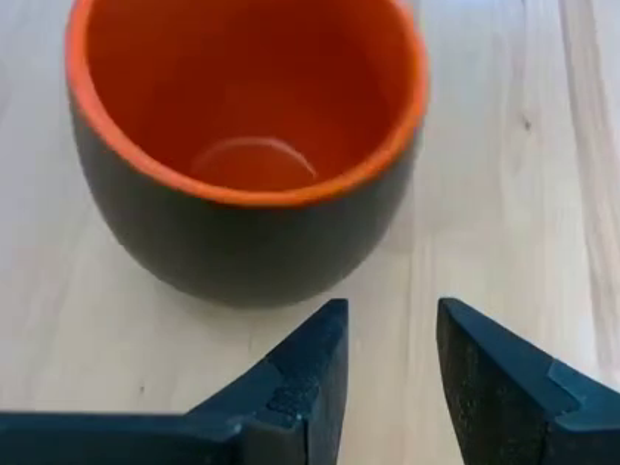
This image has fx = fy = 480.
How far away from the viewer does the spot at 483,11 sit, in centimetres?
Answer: 28 centimetres.
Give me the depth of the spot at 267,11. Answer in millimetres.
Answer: The camera is 151 millimetres from the spot at 267,11.
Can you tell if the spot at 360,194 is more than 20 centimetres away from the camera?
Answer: No
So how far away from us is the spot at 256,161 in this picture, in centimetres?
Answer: Depth: 20 centimetres.
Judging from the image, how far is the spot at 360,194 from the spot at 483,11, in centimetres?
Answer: ~23 centimetres
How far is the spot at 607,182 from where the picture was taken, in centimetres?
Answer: 25 centimetres, roughly.
